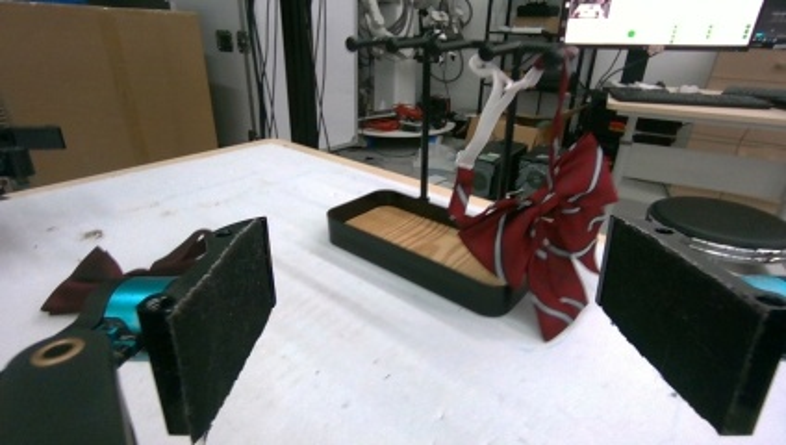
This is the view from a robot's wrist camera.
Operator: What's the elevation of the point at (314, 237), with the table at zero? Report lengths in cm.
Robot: 0.0
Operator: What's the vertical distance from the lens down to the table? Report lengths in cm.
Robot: 19.6
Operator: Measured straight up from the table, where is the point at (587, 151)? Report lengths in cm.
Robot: 11.8
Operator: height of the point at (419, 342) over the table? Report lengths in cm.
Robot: 0.0
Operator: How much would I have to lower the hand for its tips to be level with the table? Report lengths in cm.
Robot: 14.2
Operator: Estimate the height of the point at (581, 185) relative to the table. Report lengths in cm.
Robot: 9.7
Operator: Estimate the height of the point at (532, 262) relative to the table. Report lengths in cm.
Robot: 4.9
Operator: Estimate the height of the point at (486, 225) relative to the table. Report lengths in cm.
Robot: 7.2
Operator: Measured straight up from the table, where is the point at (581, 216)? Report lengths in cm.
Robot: 7.3
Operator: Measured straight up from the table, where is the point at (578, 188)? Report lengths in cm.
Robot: 9.6
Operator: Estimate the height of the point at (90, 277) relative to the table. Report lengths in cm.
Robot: 2.2
